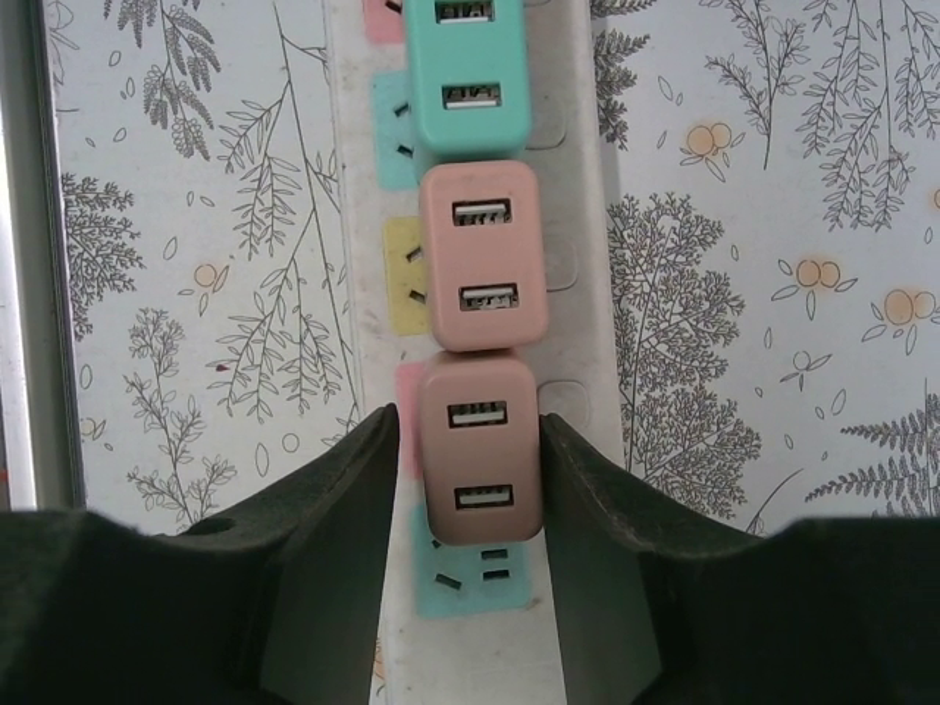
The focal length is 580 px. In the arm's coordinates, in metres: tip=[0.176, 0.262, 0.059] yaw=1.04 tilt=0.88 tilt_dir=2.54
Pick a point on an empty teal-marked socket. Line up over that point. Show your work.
Empty teal-marked socket: at (463, 573)
Where the gripper would land: (466, 424)
Offset right in the image ≈ 0.000 m
Offset up in the image ≈ -0.046 m
Image right, in the arm's axes = (cos(yaw), sin(yaw)) = (cos(1.04), sin(1.04)) = (0.506, 0.862)
Image up, in the arm's axes = (-sin(yaw), cos(yaw)) = (-0.862, 0.506)
Move = offset right · image right + offset up · image up = 0.000 · (0.506, 0.862) + (-0.046) · (-0.862, 0.506) = (0.040, -0.023) m
Goal = tip + move = (0.176, 0.262) + (0.040, -0.023) = (0.216, 0.239) m
Distance to move = √(0.040² + (-0.023)²) = 0.046 m
Lined up before moving (within 0.02 m)? 0.046 ≥ 0.02, so no
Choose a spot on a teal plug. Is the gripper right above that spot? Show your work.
Teal plug: at (470, 74)
Where the gripper would land: (466, 424)
Offset right in the image ≈ 0.000 m
Offset up in the image ≈ 0.078 m
Image right, in the arm's axes = (cos(yaw), sin(yaw)) = (cos(1.04), sin(1.04)) = (0.506, 0.862)
Image up, in the arm's axes = (-sin(yaw), cos(yaw)) = (-0.862, 0.506)
Move = offset right · image right + offset up · image up = 0.000 · (0.506, 0.862) + 0.078 · (-0.862, 0.506) = (-0.067, 0.039) m
Goal = tip + move = (0.176, 0.262) + (-0.067, 0.039) = (0.109, 0.301) m
Distance to move = √((-0.067)² + 0.039²) = 0.078 m
Lined up (within 0.02 m)? 0.078 ≥ 0.02, so no
